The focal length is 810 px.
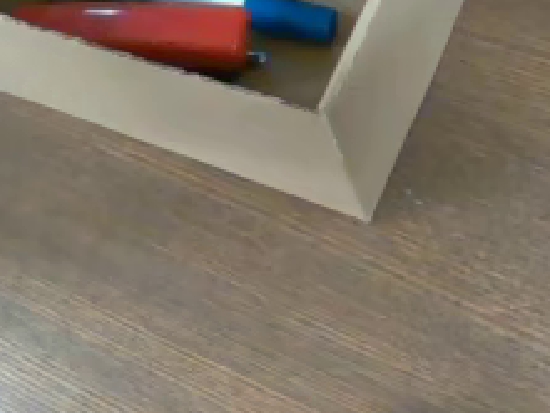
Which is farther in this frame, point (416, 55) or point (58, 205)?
point (58, 205)

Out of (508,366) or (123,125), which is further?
(123,125)

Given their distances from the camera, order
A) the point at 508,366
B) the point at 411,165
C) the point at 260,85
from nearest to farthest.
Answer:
the point at 508,366 → the point at 411,165 → the point at 260,85

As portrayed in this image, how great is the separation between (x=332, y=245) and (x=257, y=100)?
0.329ft

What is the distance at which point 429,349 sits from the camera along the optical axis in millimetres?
296

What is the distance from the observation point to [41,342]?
333mm

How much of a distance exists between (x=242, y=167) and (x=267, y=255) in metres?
0.036

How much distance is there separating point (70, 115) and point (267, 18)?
0.100m

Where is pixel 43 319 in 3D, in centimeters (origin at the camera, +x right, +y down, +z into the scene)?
(-9.8, 4.8, 33.5)

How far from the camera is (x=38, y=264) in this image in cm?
34.4

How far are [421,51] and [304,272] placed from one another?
0.094m

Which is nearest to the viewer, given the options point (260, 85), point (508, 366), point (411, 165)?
point (508, 366)

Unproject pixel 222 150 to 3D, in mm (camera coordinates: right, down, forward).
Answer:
(-20, -21, 305)

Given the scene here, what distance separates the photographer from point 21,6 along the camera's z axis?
365 millimetres

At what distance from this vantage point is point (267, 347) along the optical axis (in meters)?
0.310

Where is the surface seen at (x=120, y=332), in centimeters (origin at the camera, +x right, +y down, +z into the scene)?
(-6.3, 5.1, 32.6)

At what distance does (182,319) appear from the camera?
321mm

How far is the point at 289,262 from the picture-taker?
0.318 metres

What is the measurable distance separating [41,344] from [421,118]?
0.595 ft

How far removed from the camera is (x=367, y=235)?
0.315 meters

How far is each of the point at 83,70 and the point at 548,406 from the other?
19.8 cm

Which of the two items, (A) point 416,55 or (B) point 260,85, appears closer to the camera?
(A) point 416,55

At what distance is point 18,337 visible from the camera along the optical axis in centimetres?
33.6
